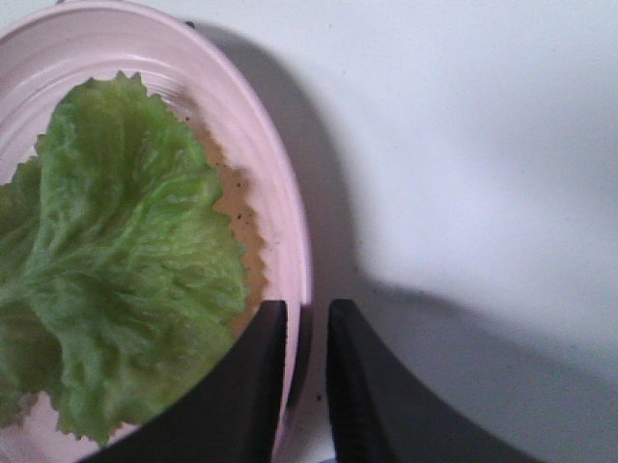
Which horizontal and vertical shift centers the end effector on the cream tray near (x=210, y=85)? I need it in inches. left by 1, up by 2
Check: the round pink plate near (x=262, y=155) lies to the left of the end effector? yes
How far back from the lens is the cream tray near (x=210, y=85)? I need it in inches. 7
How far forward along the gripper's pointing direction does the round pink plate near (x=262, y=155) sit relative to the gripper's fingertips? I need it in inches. 2
